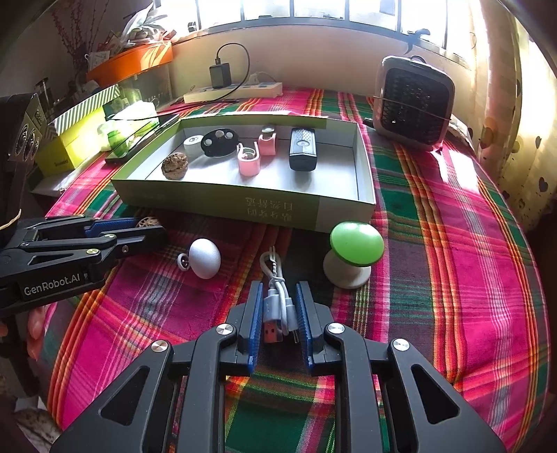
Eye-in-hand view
### Give me the range from the camera to the box at pixel (223, 199). In centimetres, please.
15.3 cm

### Which has more distance from the camera: the small fan at pixel (414, 105) or the grey egg-shaped gadget at pixel (205, 258)?
The small fan

### how far away is the green-topped mushroom holder at pixel (355, 247) from the grey egg-shaped gadget at pixel (205, 258)
In centimetres, please.
8.9 cm

